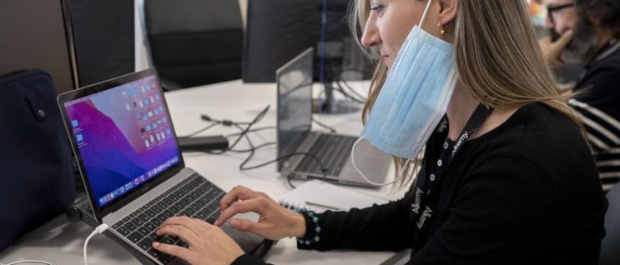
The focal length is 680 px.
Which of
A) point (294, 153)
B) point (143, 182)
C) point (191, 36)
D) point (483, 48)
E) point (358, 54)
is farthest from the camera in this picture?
point (191, 36)

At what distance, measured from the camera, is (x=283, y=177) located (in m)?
1.60

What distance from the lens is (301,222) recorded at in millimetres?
1208

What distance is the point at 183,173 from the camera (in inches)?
52.9

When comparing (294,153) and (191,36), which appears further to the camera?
(191,36)

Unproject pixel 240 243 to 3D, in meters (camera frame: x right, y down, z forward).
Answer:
(-0.12, 0.19, 1.17)

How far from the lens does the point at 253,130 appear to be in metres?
1.98

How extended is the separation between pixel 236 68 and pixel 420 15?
196cm

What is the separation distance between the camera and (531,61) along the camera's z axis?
1.04 metres

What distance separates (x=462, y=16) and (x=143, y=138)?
1.96 ft

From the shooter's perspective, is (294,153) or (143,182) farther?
(294,153)

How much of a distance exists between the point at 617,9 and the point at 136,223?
1.52m

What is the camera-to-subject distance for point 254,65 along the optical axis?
212 centimetres

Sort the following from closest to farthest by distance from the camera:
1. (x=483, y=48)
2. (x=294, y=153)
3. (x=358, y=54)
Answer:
1. (x=483, y=48)
2. (x=294, y=153)
3. (x=358, y=54)

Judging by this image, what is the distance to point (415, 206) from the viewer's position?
1.17 m

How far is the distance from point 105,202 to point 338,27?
1.24 metres

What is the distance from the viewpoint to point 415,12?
3.49ft

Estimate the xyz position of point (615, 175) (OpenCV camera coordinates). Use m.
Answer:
(0.80, 0.11, 1.78)

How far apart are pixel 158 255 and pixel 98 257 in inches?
6.0

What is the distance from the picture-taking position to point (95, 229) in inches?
41.3

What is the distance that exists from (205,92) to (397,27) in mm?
1479

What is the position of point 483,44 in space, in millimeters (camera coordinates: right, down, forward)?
(260, -132, 1013)

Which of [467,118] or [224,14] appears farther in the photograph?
[224,14]
